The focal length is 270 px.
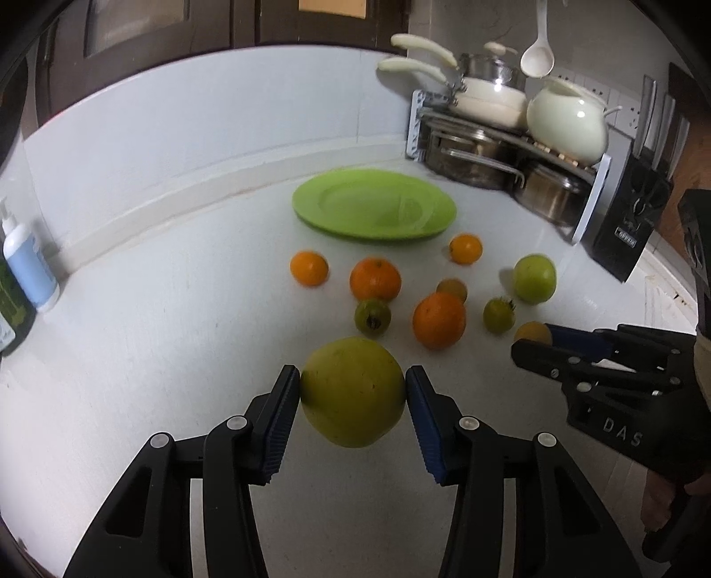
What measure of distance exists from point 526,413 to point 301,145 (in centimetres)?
49.9

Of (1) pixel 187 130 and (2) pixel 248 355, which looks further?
(1) pixel 187 130

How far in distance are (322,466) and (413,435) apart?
59 mm

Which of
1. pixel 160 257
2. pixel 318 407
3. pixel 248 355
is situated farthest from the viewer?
pixel 160 257

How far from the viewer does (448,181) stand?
18.61 inches

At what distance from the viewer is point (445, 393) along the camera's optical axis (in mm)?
174

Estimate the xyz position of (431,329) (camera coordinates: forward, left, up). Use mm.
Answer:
(181, -54, -19)

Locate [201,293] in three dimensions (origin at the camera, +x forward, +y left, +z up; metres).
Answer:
(0.235, 0.147, 0.008)

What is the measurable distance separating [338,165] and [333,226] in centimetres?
25.8

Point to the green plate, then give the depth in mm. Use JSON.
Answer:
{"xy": [311, 214], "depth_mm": 311}

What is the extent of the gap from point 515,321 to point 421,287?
97mm

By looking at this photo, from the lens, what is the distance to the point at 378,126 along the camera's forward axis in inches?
18.95

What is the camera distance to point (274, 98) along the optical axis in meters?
0.336

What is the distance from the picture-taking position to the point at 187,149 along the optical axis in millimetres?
309

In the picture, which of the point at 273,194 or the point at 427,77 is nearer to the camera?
the point at 273,194

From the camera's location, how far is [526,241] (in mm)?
330

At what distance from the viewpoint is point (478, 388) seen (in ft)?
0.577

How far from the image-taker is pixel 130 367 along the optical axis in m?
0.170

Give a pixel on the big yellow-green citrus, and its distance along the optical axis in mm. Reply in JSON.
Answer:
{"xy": [352, 391], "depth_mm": 102}
